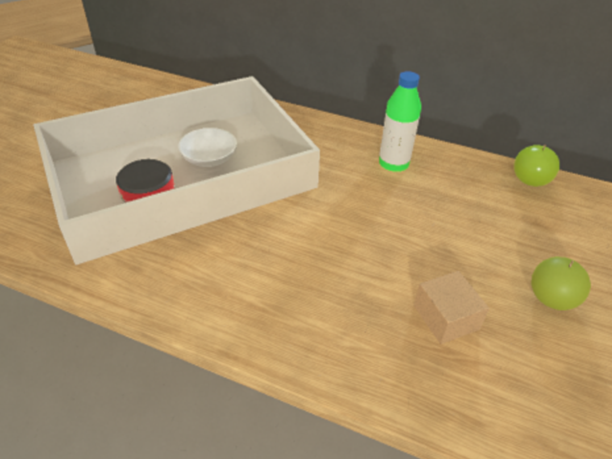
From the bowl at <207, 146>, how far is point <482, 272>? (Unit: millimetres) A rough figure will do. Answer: 503mm
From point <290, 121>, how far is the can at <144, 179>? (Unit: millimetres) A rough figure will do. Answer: 251mm
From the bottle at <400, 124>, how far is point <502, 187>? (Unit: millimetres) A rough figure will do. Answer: 207mm
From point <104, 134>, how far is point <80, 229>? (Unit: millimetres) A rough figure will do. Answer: 265mm
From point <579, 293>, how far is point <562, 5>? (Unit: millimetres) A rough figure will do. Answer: 599mm
